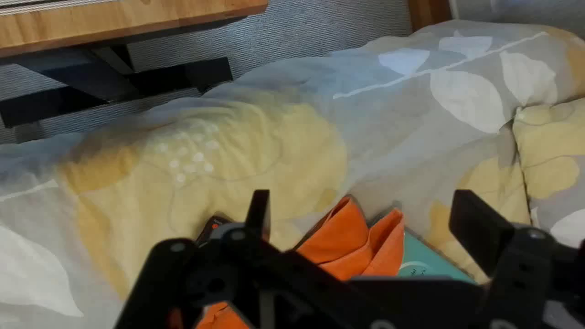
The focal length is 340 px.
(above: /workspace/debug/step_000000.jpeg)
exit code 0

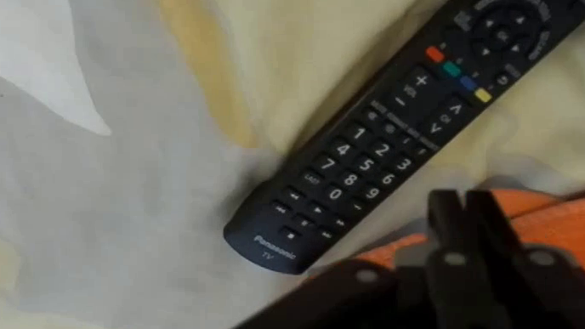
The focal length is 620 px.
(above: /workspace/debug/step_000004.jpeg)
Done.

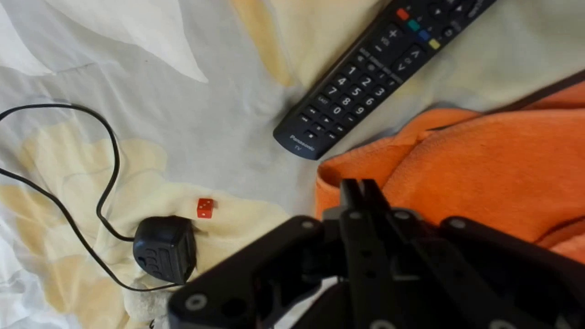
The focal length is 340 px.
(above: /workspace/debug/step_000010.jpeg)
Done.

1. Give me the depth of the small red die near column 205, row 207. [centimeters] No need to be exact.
36cm
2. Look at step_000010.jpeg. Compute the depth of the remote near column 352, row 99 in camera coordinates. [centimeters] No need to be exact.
26cm
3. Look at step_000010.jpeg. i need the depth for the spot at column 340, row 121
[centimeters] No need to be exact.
27cm
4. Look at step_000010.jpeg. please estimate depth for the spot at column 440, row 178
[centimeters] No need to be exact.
27cm
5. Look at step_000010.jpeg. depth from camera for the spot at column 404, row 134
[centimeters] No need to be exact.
27cm
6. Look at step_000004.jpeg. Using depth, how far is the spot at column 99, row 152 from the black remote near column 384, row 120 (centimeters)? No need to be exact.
14cm
